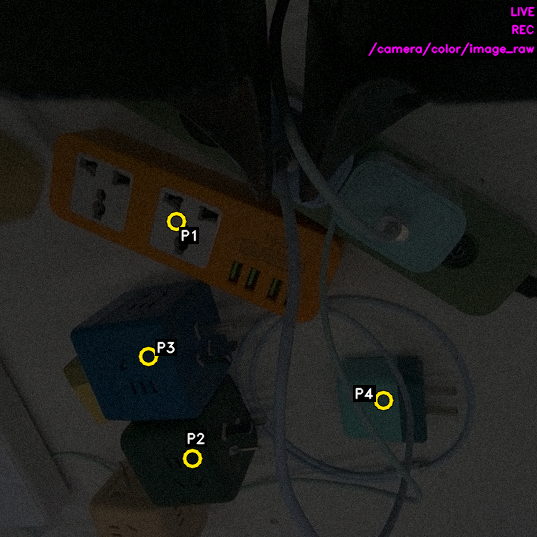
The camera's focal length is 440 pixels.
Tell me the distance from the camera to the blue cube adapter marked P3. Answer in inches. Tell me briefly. Depth: 8.7in.
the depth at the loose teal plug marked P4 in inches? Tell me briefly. Roughly 8.9in from the viewpoint.
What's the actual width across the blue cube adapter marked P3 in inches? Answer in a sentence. It measures about 3.0in.
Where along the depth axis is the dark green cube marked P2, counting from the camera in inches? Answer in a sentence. It's roughly 9.4in from the lens.
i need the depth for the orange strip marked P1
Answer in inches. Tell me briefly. Depth: 8.7in.
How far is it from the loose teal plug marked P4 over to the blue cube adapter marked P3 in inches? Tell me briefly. About 4.9in, straight-line.
